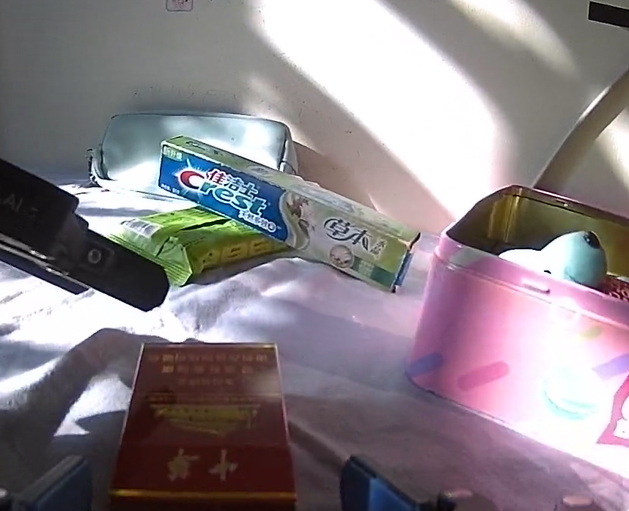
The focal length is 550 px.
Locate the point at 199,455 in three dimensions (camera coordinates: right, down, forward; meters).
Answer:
(-0.030, 0.053, 0.136)

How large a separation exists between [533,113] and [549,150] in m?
0.037

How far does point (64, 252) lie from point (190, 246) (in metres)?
0.190

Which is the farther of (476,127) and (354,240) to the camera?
(476,127)

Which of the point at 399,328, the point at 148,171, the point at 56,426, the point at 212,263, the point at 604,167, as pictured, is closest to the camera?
the point at 56,426

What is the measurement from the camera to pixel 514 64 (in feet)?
1.510

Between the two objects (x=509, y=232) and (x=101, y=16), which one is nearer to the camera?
(x=509, y=232)

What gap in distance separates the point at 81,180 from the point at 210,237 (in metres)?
0.313

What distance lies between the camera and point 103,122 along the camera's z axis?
2.003 ft

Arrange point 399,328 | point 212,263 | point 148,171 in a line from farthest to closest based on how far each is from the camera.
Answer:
point 148,171, point 212,263, point 399,328

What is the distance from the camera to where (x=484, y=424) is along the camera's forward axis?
22.4cm

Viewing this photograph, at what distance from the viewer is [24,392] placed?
0.200m

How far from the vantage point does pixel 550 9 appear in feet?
1.421

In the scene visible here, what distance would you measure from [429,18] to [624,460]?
408mm

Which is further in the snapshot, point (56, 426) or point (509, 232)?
point (509, 232)

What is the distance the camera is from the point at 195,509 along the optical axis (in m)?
0.123

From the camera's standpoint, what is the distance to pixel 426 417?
8.85 inches

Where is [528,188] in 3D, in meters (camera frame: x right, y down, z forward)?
(0.204, -0.068, 0.488)

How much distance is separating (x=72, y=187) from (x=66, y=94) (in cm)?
15.3

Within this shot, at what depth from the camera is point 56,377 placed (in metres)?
0.214

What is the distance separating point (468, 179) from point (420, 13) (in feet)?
0.536

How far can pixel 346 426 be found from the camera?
21.2cm

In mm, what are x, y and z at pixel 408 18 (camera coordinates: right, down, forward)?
(94, -224, 478)
